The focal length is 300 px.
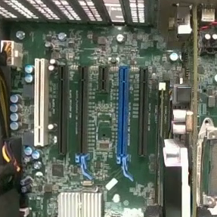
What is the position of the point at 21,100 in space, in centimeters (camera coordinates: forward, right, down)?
(32.4, -8.7, -0.7)

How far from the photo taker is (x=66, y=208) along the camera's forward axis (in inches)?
12.35

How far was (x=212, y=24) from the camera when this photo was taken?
28.8cm

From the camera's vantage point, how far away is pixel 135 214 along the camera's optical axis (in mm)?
309

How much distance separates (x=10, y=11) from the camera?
0.29 metres

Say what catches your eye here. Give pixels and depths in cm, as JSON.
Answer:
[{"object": "motherboard", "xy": [100, 165], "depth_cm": 31.4}, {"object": "gpu", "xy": [175, 188], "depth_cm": 12.5}]

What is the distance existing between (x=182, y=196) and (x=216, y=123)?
0.19m

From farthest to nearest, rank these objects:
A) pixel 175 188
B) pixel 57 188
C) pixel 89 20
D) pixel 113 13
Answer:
1. pixel 57 188
2. pixel 89 20
3. pixel 113 13
4. pixel 175 188

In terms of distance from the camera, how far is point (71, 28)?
318 millimetres

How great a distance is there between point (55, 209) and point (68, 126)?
0.09 metres

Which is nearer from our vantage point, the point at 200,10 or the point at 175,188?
the point at 175,188

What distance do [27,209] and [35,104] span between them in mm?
111

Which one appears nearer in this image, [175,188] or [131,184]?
[175,188]

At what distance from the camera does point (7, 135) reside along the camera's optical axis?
322 mm

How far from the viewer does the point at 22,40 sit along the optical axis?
32.4cm

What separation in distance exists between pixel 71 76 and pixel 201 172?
16.7 centimetres

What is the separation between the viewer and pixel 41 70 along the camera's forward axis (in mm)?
308

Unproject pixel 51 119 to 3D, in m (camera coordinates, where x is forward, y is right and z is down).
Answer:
(0.319, -0.057, 0.012)
